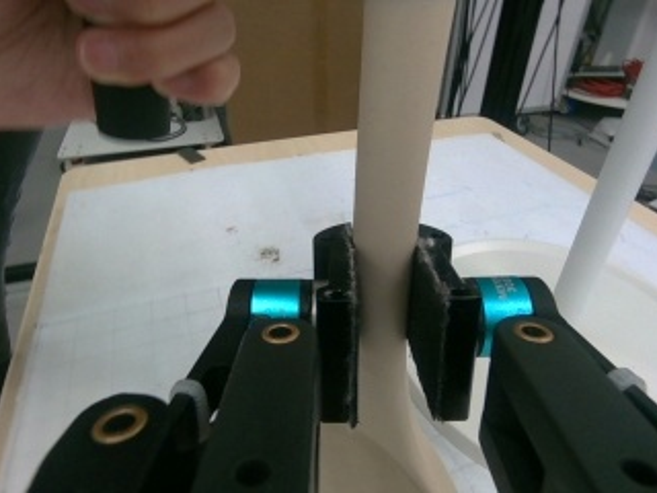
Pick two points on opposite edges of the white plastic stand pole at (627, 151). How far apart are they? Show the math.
Physical size ≈ 1.9 cm
Opposite edges: (612, 144), (651, 162)
Size in pixels = √((651 - 612)² + (162 - 144)²) = 43 px
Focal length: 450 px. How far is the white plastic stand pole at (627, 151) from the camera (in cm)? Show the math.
Distance = focal length × physical size / size in pixels = 450 × 1.9 / 43 = 19.9 cm
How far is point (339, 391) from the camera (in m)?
0.084
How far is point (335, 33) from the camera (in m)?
1.595
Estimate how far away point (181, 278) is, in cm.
34.7
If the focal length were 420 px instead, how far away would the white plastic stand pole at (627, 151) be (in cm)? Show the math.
Distance = focal length × physical size / size in pixels = 420 × 1.9 / 43 = 18.6 cm
